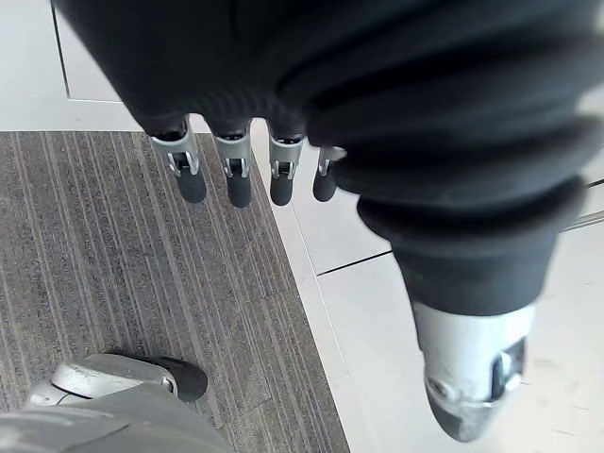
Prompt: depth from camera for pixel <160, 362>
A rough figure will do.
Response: Approx. 503 millimeters.

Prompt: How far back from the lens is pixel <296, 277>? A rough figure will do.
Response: Approx. 690 millimeters.

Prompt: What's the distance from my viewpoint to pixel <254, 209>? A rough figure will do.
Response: Approx. 684 millimeters.

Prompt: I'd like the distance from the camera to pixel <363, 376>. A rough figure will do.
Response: Approx. 578 millimeters.

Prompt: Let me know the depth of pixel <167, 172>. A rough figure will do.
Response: Approx. 602 millimeters.

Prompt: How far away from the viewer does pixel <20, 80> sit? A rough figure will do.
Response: Approx. 417 millimeters.

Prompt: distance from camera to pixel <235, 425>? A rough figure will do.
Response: Approx. 546 millimeters.

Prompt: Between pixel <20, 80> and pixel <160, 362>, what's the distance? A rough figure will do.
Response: Approx. 491 millimeters.

